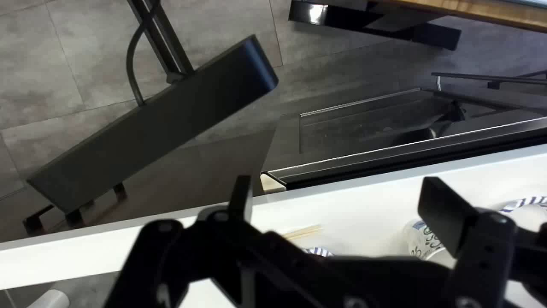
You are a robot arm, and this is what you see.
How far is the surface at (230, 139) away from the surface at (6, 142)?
1.13 metres
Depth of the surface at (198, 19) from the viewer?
1.26 metres
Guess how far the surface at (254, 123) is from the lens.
1.35 metres
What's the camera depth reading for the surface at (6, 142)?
1.51 metres
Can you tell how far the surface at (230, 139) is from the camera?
1.30 metres
